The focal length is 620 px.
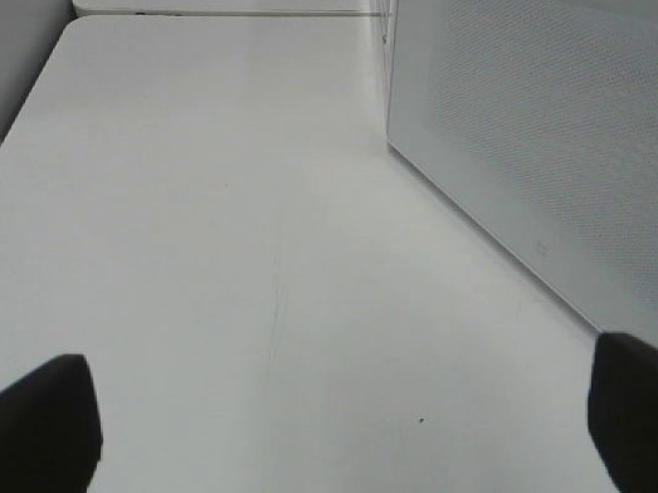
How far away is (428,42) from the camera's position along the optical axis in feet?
1.441

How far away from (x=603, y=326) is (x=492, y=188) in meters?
0.121

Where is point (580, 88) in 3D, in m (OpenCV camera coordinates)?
(0.140, -0.088, 0.343)

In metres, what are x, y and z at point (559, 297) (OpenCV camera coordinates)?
(0.169, 0.037, 0.454)

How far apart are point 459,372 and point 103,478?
0.229 metres

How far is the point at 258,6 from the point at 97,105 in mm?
227

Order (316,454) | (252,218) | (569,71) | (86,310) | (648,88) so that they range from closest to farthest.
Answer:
1. (648,88)
2. (569,71)
3. (316,454)
4. (86,310)
5. (252,218)

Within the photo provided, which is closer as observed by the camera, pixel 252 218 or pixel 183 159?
pixel 252 218

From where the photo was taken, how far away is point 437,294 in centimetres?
45.6

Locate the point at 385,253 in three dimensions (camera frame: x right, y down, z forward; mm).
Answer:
(44, 5, 481)

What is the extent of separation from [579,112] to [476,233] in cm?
15.9

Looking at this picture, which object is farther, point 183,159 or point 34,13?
point 34,13

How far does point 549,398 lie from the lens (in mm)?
403

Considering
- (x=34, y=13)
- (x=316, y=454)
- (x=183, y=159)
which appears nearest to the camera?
(x=316, y=454)

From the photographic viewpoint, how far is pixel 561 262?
1.380 feet

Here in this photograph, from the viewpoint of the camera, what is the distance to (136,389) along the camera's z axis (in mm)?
409

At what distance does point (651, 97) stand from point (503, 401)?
20.4 centimetres

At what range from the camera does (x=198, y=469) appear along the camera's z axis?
0.375 m

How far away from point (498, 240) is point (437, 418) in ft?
0.496

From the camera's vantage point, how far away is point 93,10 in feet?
2.310

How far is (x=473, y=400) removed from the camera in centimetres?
40.2

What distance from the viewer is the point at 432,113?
1.549ft

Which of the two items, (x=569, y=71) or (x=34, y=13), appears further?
(x=34, y=13)
